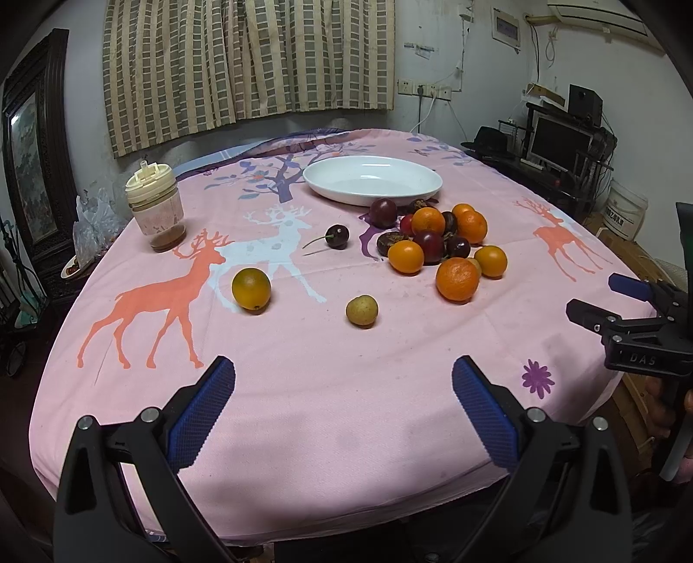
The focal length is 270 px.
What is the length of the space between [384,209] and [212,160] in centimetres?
54.9

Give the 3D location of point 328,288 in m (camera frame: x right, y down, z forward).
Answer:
(-0.014, 0.003, 0.271)

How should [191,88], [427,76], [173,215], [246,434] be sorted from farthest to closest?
[427,76] > [191,88] > [173,215] > [246,434]

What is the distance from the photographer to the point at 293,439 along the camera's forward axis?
0.148 m

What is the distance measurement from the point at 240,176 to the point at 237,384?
0.532 metres

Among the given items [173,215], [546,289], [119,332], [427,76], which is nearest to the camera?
[119,332]

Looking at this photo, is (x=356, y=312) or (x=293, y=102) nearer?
(x=356, y=312)

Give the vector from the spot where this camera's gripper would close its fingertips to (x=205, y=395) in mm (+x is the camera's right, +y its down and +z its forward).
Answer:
(-48, 4, -51)

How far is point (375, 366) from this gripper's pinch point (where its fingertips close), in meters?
0.073

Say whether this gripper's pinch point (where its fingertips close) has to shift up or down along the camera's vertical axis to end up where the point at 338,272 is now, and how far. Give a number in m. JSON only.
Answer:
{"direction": "up", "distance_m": 0.049}

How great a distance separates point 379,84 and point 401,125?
306mm

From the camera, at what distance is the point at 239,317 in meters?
0.240

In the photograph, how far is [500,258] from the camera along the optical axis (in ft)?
0.871

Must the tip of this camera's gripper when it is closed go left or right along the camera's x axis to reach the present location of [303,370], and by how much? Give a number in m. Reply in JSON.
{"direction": "left", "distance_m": 0.030}

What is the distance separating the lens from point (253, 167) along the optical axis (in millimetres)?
602

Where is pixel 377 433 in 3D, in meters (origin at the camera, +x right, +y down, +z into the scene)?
(0.022, 0.094, 0.149)

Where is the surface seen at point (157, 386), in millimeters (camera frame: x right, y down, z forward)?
(-159, 87, 175)

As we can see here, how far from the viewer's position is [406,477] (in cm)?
12.7

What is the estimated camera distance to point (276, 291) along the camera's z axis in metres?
0.268

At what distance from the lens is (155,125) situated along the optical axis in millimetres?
863

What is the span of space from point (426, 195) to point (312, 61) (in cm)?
102.3

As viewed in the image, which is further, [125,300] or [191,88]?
[191,88]

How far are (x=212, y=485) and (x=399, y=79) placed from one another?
1.596 meters

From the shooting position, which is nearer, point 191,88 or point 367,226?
point 367,226

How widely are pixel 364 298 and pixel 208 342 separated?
0.485ft

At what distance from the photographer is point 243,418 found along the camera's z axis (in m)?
0.159

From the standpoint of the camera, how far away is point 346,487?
124mm
